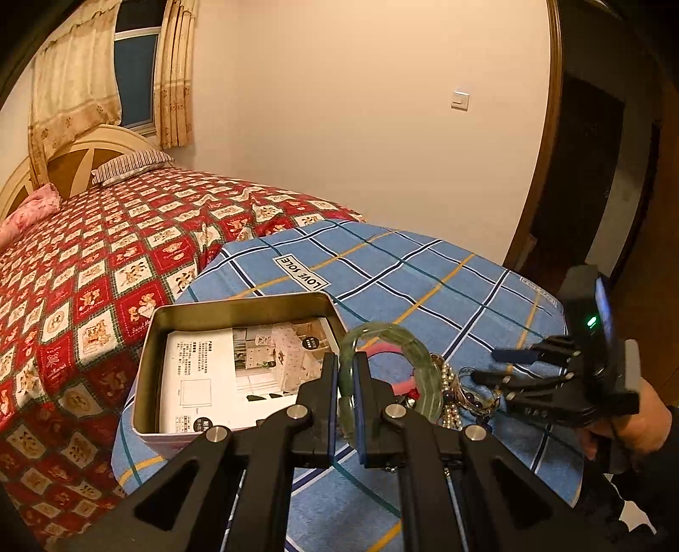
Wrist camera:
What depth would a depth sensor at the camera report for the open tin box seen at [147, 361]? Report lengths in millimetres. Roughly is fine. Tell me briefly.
Its depth is about 185 millimetres.
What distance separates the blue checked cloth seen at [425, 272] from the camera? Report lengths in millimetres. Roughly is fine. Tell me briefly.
I'd say 416 millimetres.
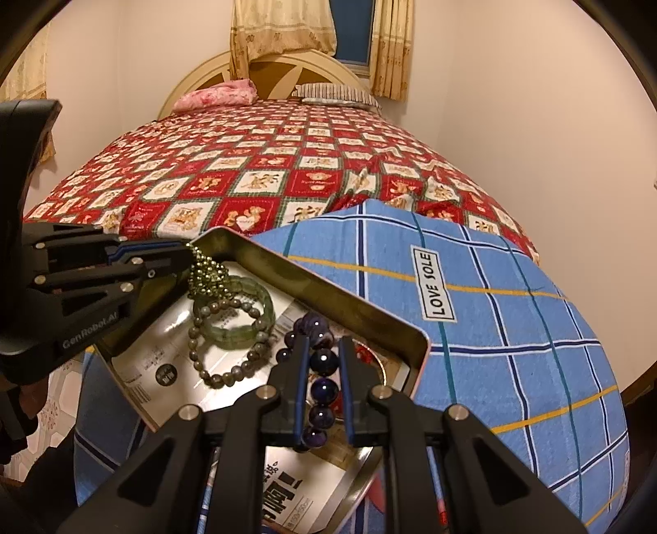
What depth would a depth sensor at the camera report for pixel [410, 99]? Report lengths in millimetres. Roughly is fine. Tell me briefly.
Its depth is about 1706 millimetres.
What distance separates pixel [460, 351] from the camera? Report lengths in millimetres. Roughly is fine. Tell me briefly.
I'd say 194 millimetres.
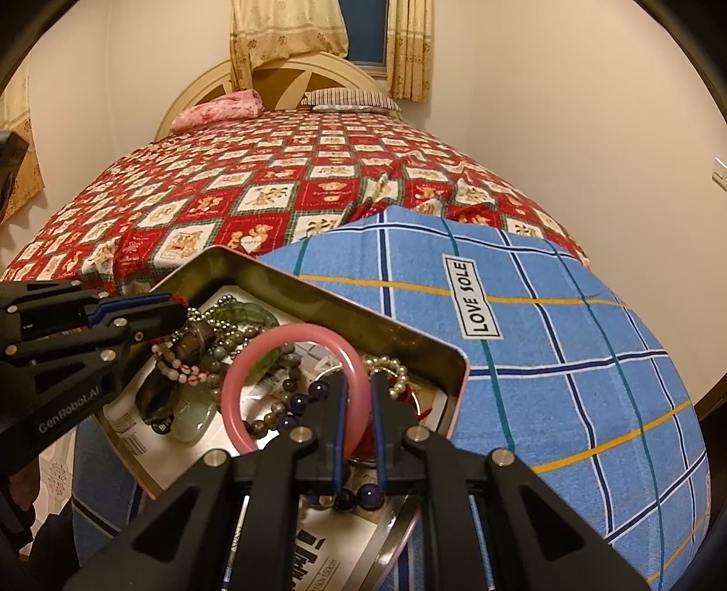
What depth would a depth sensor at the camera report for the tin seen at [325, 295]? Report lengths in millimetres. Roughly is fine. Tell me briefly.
Its depth is about 169 millimetres.
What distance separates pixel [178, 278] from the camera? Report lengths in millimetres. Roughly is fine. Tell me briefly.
I'd say 169 millimetres.
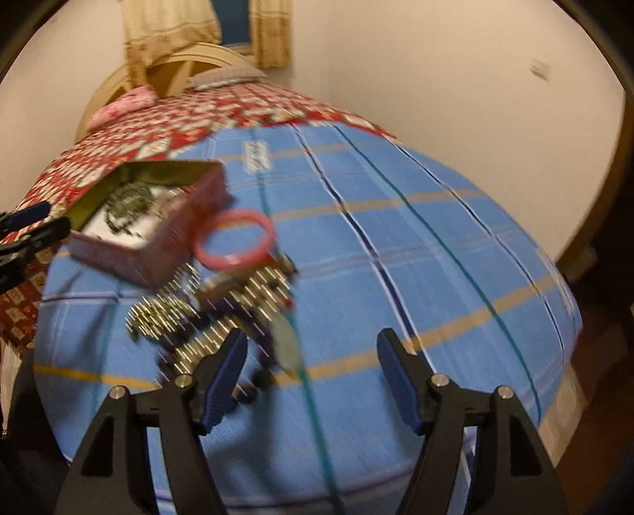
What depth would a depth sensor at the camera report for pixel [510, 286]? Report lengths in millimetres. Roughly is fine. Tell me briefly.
Its depth is about 167 millimetres.
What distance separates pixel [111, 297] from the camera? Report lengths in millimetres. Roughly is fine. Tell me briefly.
I'd say 166 millimetres.
